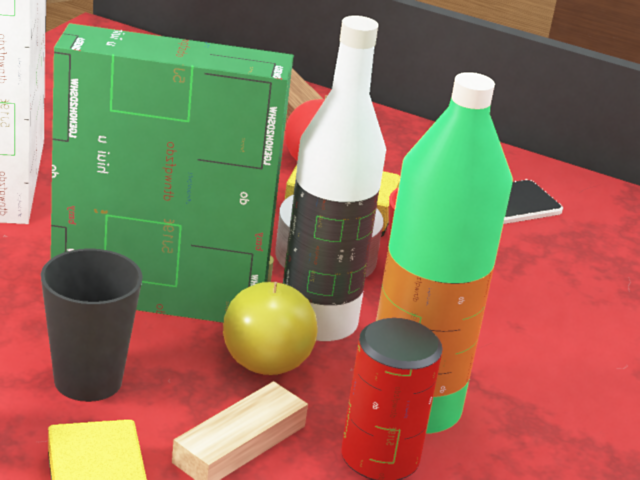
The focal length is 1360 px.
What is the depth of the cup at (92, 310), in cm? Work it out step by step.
Physical span ≈ 12.8 cm
Edges: (92, 249), (92, 401)
Span in the image = 401 - 249 = 152 px
Distance = focal length × physical span / span in the image = 1360 × 12.8 / 152 = 114.5 cm
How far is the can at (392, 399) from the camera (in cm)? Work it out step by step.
Physical span ≈ 6.4 cm
Edges: (350, 392), (430, 406)
Span in the image = √((430 - 350)² + (406 - 392)²) = 81 px
Distance = focal length × physical span / span in the image = 1360 × 6.4 / 81 = 107.5 cm
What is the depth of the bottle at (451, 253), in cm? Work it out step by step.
Physical span ≈ 8.5 cm
Edges: (390, 241), (494, 262)
Span in the image = √((494 - 390)² + (262 - 241)²) = 106 px
Distance = focal length × physical span / span in the image = 1360 × 8.5 / 106 = 109.1 cm
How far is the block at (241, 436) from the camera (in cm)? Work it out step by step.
Physical span ≈ 4.5 cm
Edges: (226, 410), (254, 457)
Span in the image = √((254 - 226)² + (457 - 410)²) = 55 px
Distance = focal length × physical span / span in the image = 1360 × 4.5 / 55 = 111.3 cm
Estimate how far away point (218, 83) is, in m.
1.139
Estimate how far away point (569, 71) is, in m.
1.616
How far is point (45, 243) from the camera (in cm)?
134.5
